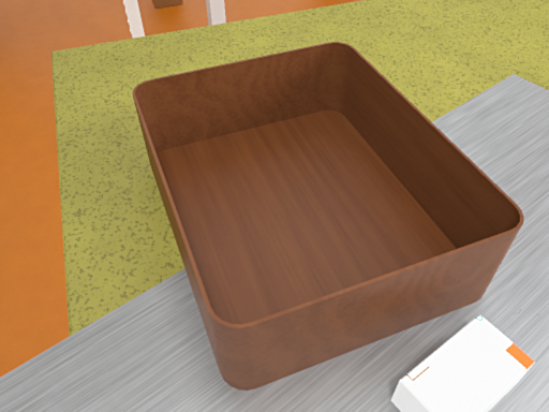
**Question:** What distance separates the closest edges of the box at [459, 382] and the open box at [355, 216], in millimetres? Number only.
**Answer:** 17

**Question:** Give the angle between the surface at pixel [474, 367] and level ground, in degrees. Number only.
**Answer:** 0

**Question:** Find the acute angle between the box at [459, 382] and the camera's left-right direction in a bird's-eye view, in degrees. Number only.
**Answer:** 36

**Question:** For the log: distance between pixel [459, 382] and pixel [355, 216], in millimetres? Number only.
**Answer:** 133

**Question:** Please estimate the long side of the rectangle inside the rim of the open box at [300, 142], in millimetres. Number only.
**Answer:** 204

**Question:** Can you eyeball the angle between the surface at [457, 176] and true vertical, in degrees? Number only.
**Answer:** 0

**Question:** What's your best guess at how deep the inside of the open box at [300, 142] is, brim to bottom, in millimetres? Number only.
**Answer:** 62

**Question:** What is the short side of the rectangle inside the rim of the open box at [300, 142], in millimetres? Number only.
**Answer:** 165

